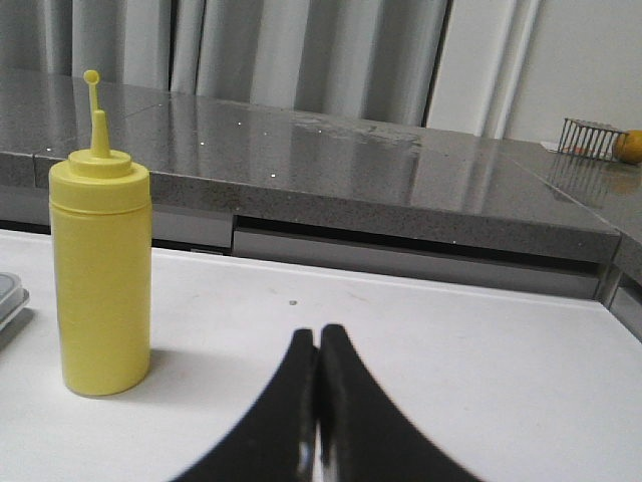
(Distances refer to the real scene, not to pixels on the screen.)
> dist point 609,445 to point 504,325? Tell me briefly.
Best guess: 6.5 inches.
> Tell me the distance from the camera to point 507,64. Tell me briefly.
43.0 inches.
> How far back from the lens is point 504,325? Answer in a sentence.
That's 21.0 inches.
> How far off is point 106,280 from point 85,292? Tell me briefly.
roughly 0.6 inches
